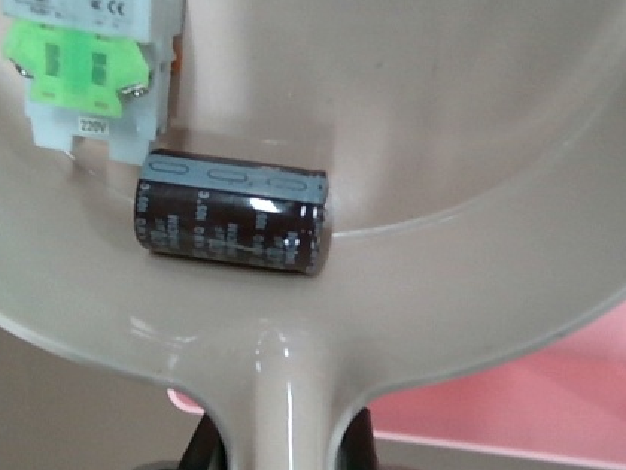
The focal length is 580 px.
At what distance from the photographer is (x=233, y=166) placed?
0.174 m

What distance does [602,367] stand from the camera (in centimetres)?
39.7

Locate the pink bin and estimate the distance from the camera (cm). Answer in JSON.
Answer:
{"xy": [616, 384], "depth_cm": 38.1}

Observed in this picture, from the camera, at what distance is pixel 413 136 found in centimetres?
18.3

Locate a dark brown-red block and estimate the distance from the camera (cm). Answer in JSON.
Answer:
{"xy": [231, 211], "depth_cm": 16.9}

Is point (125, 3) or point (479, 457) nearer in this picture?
point (125, 3)

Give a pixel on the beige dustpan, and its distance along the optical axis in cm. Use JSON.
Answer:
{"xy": [467, 55], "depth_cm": 17.3}

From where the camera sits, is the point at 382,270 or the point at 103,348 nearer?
the point at 103,348

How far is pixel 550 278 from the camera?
15.2 centimetres

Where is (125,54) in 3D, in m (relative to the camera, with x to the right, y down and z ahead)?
(-0.051, -0.049, 0.159)

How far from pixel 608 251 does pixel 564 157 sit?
37mm

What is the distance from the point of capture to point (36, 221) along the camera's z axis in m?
0.168

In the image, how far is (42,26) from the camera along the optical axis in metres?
0.158

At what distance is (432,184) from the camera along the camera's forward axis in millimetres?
187

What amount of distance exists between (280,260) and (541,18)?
0.104m

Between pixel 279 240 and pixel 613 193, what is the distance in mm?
93

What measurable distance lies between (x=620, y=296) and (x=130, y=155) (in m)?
0.142

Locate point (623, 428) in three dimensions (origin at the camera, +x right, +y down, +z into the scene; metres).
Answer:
(0.188, 0.117, 0.343)

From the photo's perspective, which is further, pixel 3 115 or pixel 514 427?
pixel 514 427

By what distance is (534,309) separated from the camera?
14.9 centimetres
